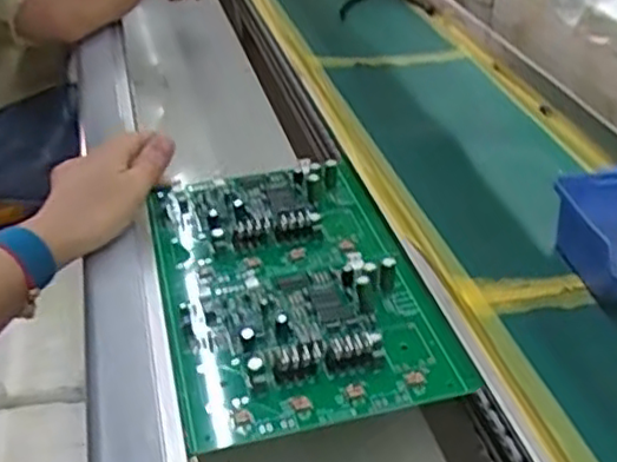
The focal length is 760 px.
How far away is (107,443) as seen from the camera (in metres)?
0.387

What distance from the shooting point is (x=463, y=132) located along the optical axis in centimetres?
67.4

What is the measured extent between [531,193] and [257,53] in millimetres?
615

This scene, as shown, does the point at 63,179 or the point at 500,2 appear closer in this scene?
the point at 63,179

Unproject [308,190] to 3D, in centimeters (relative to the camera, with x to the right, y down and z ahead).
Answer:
(0.0, -3.2, 58.9)

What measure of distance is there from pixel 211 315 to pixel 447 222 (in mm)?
244

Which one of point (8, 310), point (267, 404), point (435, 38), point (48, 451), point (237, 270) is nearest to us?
point (267, 404)

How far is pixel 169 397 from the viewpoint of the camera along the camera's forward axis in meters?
0.423

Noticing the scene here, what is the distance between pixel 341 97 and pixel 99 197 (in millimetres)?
312

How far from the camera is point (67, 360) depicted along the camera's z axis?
2.527ft

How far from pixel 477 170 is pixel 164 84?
0.579m

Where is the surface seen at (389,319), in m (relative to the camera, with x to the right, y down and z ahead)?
(0.051, 0.056, 0.477)

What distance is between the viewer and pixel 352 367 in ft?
1.435

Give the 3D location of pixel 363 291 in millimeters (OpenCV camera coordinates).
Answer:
(36, 39, 488)

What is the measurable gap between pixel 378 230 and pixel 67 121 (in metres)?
0.662

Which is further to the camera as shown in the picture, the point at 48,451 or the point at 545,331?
the point at 48,451

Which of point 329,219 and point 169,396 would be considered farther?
point 329,219

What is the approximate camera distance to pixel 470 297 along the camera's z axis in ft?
1.531

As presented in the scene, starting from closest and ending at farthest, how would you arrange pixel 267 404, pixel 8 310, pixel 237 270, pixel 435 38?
pixel 267 404 < pixel 8 310 < pixel 237 270 < pixel 435 38

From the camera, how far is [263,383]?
0.426 meters

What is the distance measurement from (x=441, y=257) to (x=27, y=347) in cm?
47.8

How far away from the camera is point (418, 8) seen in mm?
937

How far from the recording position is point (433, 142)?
0.661 meters
